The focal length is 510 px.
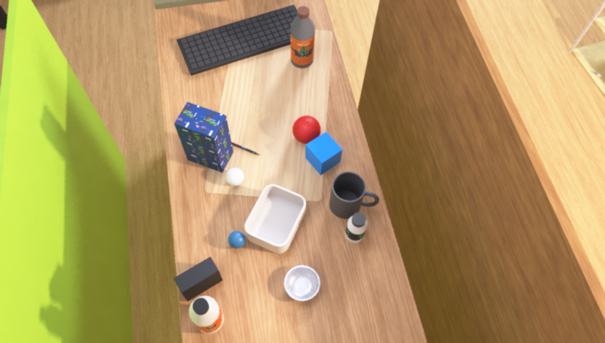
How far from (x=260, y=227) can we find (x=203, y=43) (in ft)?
1.88

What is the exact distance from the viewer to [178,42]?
4.659 feet

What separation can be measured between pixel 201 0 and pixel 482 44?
37.21 inches

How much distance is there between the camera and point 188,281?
3.431ft

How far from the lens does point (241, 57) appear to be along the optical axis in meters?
1.40

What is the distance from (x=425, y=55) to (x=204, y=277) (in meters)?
0.80

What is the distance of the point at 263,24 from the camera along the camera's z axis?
145.3 centimetres

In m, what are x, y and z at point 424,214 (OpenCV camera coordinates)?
(0.376, 0.133, 1.570)

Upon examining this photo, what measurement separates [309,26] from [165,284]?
3.800 ft

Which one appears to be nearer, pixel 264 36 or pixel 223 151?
pixel 223 151

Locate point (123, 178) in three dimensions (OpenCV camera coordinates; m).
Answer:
(-0.740, 0.028, 2.097)

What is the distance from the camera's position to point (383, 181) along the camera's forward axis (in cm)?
197.7

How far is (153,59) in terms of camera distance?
8.005 ft

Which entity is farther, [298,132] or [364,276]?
[298,132]

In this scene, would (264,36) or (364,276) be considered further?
(264,36)

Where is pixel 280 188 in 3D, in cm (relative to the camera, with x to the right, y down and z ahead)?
(-5.0, 3.9, 117.4)

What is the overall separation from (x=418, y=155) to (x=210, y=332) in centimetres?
81.6

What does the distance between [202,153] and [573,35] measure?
2.21m

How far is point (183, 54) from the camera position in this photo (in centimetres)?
139.9

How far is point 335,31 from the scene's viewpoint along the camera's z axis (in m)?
2.55

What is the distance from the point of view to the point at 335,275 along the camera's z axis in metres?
1.13
